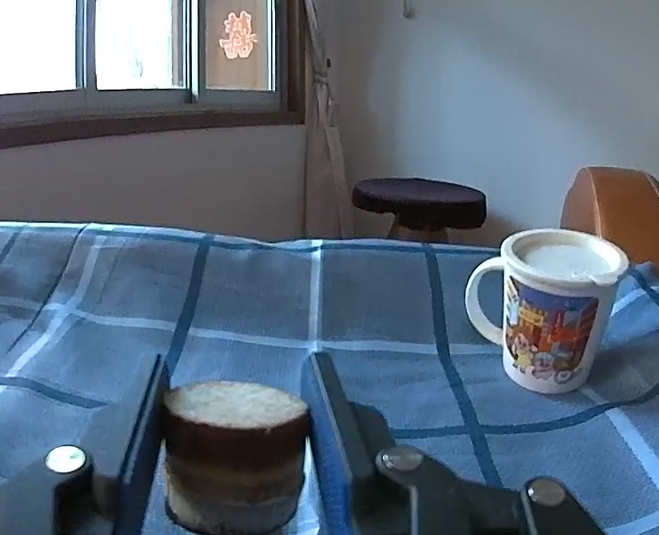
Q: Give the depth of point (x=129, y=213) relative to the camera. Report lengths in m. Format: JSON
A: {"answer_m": 1.59}
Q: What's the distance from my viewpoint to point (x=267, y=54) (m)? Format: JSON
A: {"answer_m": 2.26}
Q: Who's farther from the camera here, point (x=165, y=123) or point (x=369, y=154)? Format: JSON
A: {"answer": "point (x=369, y=154)"}
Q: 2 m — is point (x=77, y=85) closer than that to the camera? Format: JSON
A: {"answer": true}
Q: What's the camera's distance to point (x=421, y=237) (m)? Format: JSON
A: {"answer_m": 2.16}
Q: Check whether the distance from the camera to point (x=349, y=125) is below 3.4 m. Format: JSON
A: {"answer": true}
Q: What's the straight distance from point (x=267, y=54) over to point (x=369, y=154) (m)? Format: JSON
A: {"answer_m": 0.78}
